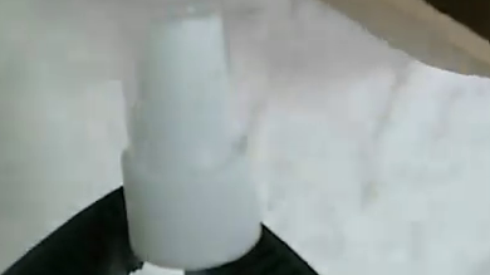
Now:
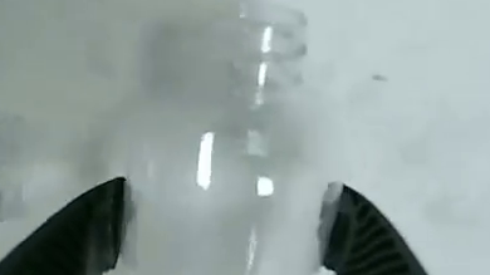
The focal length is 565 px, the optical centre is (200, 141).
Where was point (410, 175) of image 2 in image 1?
out of view
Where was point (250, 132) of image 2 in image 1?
out of view
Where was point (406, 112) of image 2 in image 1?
out of view
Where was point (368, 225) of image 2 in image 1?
on the gripper
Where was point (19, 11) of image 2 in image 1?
out of view
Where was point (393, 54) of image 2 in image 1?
out of view
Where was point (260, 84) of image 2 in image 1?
out of view
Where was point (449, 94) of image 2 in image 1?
out of view
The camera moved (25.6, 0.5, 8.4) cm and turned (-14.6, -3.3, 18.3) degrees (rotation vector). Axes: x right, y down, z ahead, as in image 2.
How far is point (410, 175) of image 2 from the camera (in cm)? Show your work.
In image 1: out of view, so can't triangulate
Depth by eye ≈ 12.7 cm
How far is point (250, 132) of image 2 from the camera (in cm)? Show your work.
In image 1: out of view, so can't triangulate
Depth by eye ≈ 12.1 cm
